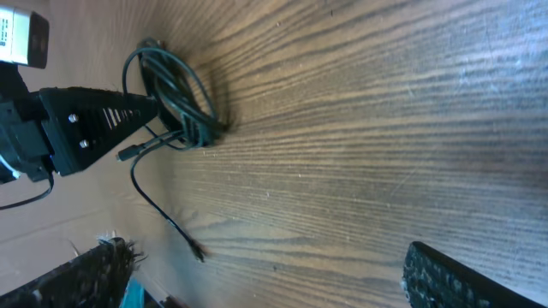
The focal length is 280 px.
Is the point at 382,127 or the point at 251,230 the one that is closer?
the point at 382,127

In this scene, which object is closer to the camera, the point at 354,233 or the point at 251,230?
the point at 354,233

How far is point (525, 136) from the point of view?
0.330ft

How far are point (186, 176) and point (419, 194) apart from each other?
26.8 cm

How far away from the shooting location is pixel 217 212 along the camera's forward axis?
0.298m

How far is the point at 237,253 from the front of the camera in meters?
0.287

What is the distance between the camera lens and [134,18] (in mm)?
344

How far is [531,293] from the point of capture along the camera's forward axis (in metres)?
0.110

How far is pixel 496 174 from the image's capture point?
0.359 ft

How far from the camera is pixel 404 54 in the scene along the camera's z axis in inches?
4.89

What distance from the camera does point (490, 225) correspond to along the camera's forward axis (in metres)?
0.115

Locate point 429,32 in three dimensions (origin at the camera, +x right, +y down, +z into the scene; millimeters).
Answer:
(66, -50, 115)

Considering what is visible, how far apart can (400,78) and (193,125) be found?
184mm

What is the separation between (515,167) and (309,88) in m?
0.104

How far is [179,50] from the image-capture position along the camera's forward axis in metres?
0.277

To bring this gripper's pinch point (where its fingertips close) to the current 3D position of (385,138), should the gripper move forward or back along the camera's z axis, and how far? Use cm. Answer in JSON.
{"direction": "forward", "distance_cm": 4.5}

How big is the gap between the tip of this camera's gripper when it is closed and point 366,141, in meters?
0.084

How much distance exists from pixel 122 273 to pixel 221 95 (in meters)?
0.177

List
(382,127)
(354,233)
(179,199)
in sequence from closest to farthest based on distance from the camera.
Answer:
(382,127) → (354,233) → (179,199)

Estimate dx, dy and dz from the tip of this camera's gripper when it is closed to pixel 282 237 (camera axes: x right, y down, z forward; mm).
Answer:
(9, 33, 128)

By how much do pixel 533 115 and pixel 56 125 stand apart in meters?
0.272

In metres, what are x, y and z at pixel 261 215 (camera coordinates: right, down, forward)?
(-0.009, 0.054, 0.238)

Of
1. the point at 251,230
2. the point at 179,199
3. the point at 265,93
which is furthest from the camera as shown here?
the point at 179,199

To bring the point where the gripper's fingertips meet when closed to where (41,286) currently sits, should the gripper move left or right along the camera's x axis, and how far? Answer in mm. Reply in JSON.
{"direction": "left", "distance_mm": 52}

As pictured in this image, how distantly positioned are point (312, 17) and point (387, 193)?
0.105 meters

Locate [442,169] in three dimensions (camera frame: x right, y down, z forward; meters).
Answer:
(0.077, 0.008, 0.124)

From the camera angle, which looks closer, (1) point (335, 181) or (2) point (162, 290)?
(1) point (335, 181)
